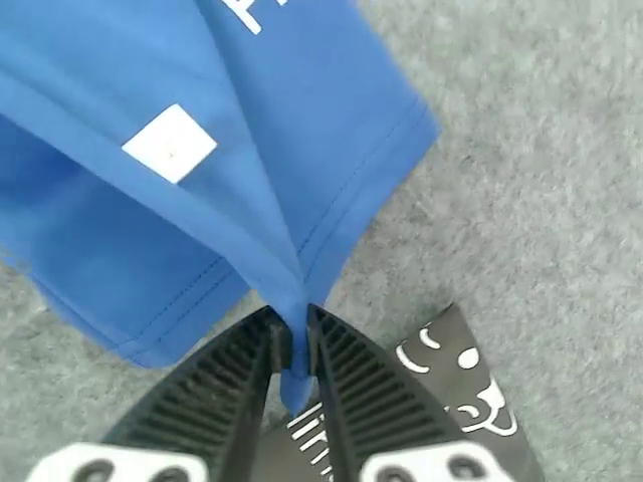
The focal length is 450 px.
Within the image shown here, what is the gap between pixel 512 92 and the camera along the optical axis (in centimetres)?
21.1

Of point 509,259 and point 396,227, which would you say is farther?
point 509,259

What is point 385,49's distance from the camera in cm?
18.3

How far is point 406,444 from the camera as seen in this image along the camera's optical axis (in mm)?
81

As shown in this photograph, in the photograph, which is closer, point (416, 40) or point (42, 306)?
point (42, 306)

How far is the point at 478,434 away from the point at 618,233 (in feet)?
0.44

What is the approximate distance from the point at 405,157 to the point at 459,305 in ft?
0.28

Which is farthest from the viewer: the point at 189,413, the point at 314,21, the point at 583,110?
the point at 583,110

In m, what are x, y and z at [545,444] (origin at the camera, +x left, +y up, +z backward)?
(-0.128, -0.122, -0.272)

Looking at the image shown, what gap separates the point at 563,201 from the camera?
0.768 feet

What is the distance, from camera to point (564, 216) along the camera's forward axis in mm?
237

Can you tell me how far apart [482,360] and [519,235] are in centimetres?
6.6

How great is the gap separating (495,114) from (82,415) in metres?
0.22

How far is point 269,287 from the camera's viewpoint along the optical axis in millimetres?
127

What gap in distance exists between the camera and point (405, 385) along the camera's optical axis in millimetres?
97

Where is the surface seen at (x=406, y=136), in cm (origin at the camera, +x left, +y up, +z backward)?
(-3.1, 4.3, -18.6)

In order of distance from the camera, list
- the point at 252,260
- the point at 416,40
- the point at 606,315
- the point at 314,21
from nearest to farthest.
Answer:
1. the point at 252,260
2. the point at 314,21
3. the point at 416,40
4. the point at 606,315

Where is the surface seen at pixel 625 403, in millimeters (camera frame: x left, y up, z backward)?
(-186, -103, -287)

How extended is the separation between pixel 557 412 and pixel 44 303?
27.2 cm

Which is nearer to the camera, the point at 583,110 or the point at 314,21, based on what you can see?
the point at 314,21

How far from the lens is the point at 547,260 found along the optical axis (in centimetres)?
24.0

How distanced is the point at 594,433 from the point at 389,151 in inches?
9.23

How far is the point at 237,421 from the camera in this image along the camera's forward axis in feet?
0.28
